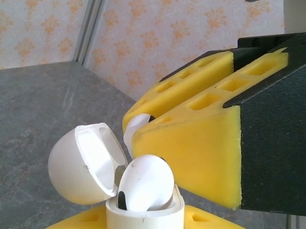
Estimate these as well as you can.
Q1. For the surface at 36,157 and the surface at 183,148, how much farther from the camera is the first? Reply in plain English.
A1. 333 mm, approximately.

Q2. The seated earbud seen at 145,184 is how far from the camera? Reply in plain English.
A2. 67 mm from the camera.

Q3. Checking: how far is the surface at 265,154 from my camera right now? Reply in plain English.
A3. 83 mm, roughly.

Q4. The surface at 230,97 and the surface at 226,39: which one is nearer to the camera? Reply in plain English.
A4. The surface at 230,97 is closest.

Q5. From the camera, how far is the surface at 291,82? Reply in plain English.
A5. Estimated at 79 mm.

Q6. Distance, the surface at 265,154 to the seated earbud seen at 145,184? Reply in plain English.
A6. It comes to 41 mm.

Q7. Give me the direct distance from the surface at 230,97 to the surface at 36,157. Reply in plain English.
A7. roughly 406 mm

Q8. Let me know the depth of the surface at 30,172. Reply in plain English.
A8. The camera is 389 mm from the surface at 30,172.

